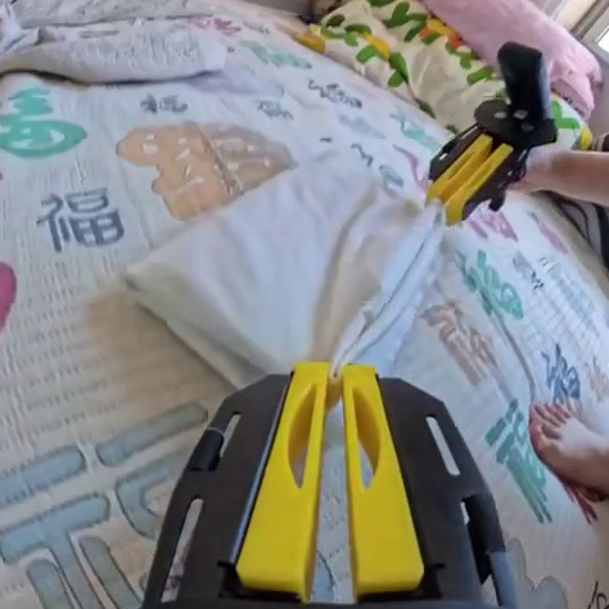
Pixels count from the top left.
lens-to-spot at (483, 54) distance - 0.81 m.
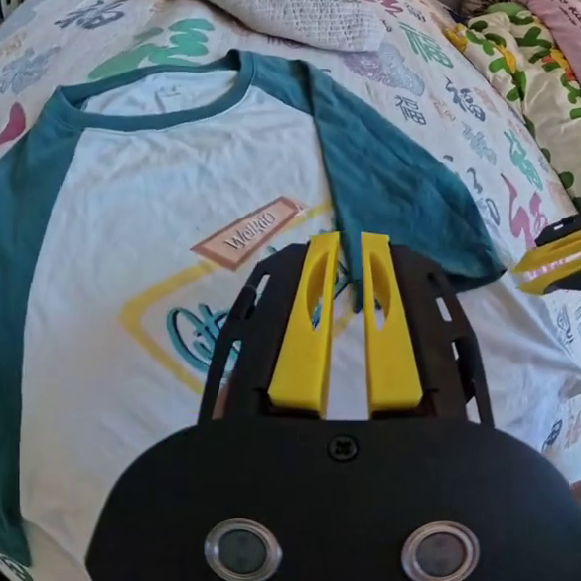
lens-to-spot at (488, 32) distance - 0.44 m.
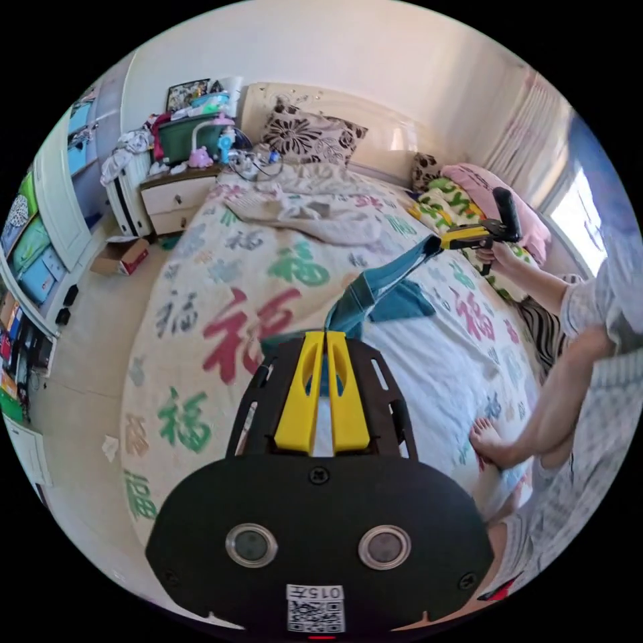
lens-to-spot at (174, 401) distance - 0.23 m.
